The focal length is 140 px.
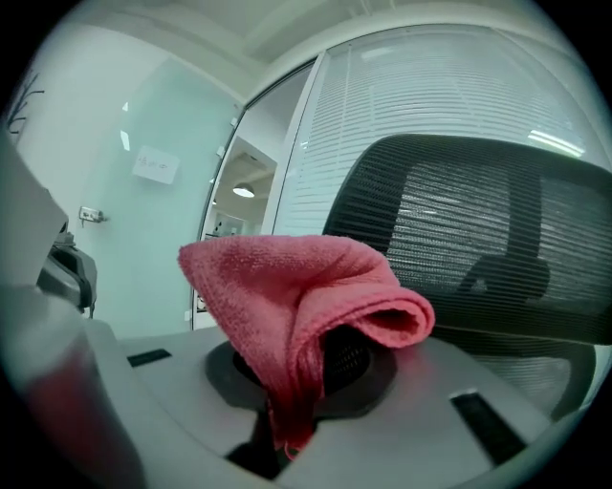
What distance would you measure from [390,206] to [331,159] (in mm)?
351

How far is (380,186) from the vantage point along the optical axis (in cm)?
8.3

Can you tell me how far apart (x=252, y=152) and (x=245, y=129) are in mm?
311

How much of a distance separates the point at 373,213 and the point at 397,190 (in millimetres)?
22

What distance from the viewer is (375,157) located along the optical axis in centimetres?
8.6

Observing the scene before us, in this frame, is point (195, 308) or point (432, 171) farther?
point (195, 308)

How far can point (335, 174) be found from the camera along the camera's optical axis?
13.90 inches

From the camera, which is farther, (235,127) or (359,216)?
(235,127)

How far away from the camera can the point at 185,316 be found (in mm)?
910

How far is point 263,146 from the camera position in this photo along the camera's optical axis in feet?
5.127

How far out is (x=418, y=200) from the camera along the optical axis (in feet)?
0.257

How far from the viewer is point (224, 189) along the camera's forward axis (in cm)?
338.2

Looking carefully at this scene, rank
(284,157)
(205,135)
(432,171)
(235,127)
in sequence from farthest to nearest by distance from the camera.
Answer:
(235,127)
(205,135)
(284,157)
(432,171)

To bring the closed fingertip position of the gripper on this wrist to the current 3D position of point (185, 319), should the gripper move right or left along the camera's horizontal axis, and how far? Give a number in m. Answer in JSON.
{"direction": "left", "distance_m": 1.001}

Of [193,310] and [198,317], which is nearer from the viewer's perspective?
[193,310]

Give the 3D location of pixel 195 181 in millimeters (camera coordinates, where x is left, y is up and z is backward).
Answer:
(854, 454, -903)

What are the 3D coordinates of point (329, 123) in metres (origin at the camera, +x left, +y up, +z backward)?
(-0.074, 0.387, -0.397)

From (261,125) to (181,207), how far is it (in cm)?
137.6

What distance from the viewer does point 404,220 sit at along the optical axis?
8.1cm

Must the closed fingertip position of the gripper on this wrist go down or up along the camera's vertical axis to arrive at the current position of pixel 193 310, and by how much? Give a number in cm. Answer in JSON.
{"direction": "down", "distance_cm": 53.9}

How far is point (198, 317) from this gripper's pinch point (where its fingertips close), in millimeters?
1737

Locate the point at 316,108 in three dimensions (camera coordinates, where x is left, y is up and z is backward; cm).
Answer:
(-3.6, 51.7, -44.4)

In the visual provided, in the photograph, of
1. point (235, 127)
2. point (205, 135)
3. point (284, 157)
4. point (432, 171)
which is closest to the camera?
point (432, 171)

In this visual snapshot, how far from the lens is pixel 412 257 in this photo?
8.3cm

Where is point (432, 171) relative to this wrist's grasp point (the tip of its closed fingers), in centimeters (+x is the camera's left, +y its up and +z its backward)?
(-9.3, 10.1, 3.2)

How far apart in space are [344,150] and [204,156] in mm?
1160

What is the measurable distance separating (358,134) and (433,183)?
0.374m
